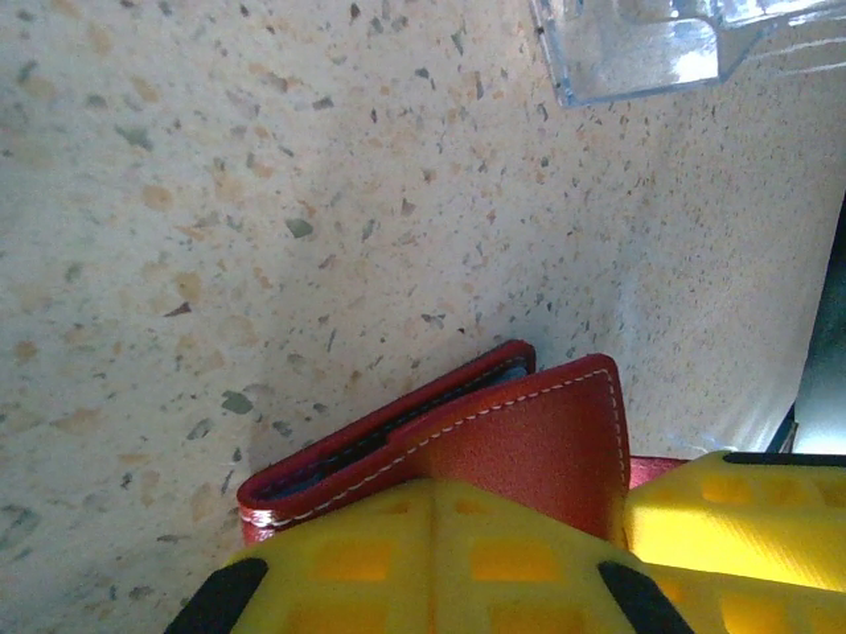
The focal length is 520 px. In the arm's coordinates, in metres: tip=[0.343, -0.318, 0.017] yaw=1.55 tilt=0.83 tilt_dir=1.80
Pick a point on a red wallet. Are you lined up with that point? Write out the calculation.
Red wallet: pixel (538, 439)
Where the gripper would land if it went straight down: (390, 480)
Gap right in the picture ≈ 0.025 m
Gap up in the picture ≈ 0.006 m
Picture right, in the arm's axes = (cos(yaw), sin(yaw)) = (cos(1.55), sin(1.55)) = (0.021, 1.000)
Picture up, in the arm's axes = (-sin(yaw), cos(yaw)) = (-1.000, 0.021)
Move = gap right · picture right + gap up · picture up = 0.025 · (0.021, 1.000) + 0.006 · (-1.000, 0.021) = (-0.005, 0.025) m
New position = tip + move = (0.343, -0.318) + (-0.005, 0.025) = (0.338, -0.293) m
Length of the move = √((-0.005)² + 0.025²) = 0.025 m
Lined up (within 0.02 m)? 0.025 ≥ 0.02, so no
